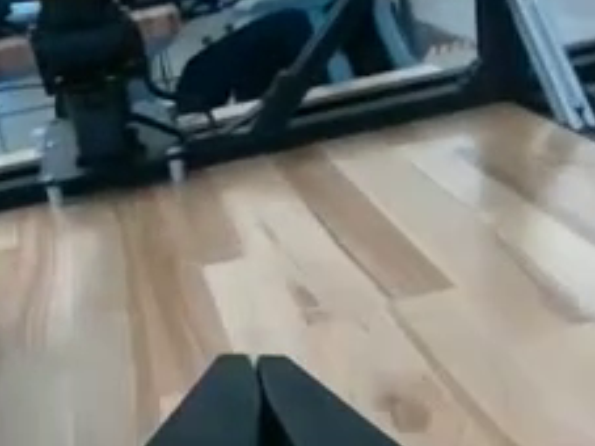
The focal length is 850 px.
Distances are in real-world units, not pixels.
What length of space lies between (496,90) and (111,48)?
360 mm

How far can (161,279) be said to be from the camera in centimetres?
55.5

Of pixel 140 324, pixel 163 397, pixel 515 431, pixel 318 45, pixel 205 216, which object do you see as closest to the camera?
pixel 515 431

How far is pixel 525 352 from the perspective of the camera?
16.86 inches

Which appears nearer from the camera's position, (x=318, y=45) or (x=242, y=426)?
(x=242, y=426)

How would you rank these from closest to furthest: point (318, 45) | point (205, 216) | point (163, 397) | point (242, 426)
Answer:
point (242, 426)
point (163, 397)
point (205, 216)
point (318, 45)

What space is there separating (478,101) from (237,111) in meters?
0.227

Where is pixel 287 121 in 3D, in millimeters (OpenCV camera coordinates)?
(-13, -91, 782)

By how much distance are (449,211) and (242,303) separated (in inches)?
6.71

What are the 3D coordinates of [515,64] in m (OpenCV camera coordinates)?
(0.194, -0.144, 0.813)

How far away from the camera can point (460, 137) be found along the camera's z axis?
0.741 metres

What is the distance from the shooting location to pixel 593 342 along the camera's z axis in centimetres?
42.9

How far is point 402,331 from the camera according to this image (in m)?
0.460

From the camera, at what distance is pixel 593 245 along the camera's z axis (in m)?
0.525

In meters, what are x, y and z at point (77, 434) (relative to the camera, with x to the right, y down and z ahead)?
(-0.109, 0.104, 0.404)

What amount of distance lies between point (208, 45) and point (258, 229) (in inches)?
66.25

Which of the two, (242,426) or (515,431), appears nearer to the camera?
(242,426)

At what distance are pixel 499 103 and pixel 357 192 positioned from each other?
0.236 meters

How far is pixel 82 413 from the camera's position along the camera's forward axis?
421 mm

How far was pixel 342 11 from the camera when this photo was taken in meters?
0.781

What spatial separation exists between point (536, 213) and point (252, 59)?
6.046 ft

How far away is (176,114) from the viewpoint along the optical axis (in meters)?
0.797
